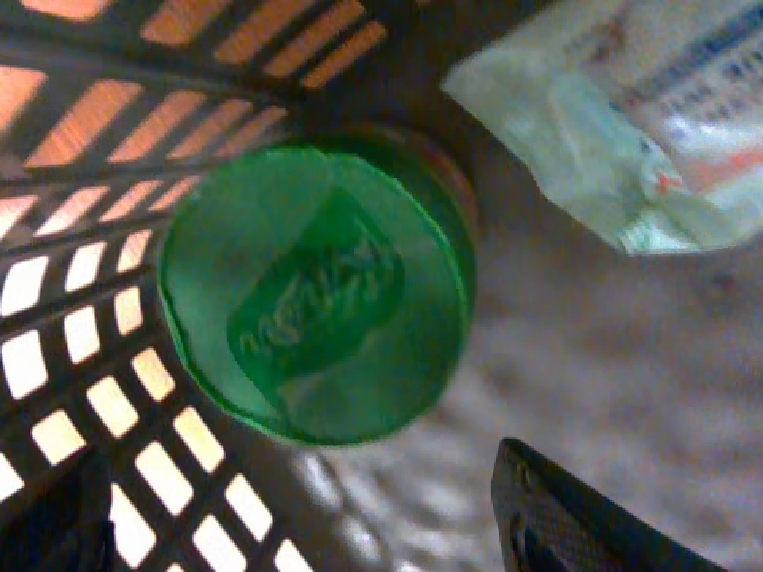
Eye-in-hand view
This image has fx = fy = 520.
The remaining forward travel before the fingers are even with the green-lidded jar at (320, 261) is 2.7 centimeters.
